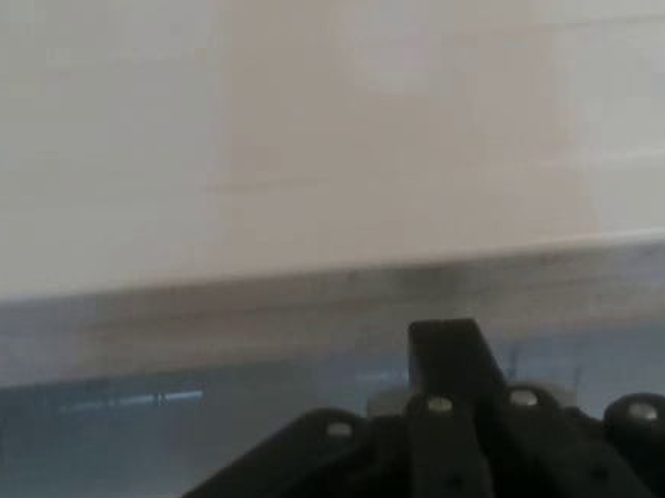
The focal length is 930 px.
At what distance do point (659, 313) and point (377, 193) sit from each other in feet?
0.26

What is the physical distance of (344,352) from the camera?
0.731 feet

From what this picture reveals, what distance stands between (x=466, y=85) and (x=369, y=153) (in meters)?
0.03

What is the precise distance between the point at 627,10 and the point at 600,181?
0.151ft

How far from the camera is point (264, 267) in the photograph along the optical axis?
0.19 m

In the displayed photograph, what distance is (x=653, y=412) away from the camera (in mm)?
139

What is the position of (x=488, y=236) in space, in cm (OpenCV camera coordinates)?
(3.2, -0.3, 19.2)

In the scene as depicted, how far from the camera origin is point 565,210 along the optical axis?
0.20 m

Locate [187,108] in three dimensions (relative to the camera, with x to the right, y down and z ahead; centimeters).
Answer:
(-3.2, -3.1, 20.1)

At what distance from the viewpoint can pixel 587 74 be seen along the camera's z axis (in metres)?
0.21

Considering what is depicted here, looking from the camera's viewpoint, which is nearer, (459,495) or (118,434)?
(459,495)

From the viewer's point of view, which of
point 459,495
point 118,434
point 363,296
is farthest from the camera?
point 118,434

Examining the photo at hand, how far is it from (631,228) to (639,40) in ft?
0.15

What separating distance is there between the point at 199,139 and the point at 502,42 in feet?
0.23

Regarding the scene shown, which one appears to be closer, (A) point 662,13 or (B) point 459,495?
(B) point 459,495

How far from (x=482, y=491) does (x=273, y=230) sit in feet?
0.29

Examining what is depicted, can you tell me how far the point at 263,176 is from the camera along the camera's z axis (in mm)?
195

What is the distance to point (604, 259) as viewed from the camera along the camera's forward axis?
198 millimetres

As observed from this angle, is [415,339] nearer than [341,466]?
No

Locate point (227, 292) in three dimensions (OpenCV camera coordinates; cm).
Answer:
(-2.1, 0.9, 19.0)

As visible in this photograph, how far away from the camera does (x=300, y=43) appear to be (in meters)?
0.21

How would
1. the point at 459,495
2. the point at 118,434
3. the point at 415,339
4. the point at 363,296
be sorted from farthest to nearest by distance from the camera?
the point at 118,434, the point at 363,296, the point at 415,339, the point at 459,495

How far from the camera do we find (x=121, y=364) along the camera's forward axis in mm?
214
